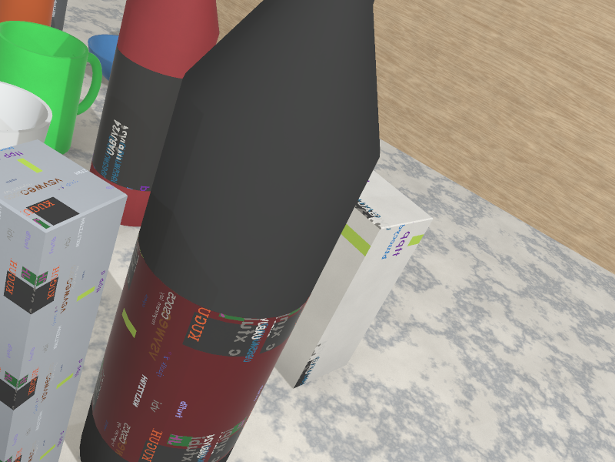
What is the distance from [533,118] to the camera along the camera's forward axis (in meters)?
2.596

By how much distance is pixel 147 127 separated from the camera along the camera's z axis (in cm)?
47.2

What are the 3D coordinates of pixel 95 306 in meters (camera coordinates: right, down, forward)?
(-0.089, 0.032, 0.238)

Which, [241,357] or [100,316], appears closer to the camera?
[241,357]

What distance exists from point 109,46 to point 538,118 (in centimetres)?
224.7

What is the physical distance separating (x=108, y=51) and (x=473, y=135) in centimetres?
225.9

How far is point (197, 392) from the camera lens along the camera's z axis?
26.6 centimetres

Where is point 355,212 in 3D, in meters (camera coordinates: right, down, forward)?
(0.032, -0.012, 0.373)

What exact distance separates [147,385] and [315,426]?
18.3 cm

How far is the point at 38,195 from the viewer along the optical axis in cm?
19.1

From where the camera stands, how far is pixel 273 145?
0.662 ft

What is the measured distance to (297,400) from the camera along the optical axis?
42.9 centimetres

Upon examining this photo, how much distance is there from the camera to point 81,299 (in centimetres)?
22.3

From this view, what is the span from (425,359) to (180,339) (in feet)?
1.098

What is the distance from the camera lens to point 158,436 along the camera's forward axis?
11.11 inches

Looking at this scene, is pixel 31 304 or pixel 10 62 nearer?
pixel 31 304

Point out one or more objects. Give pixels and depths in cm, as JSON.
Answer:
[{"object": "mug", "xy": [49, 73], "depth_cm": 51.4}]

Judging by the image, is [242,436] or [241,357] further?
[242,436]
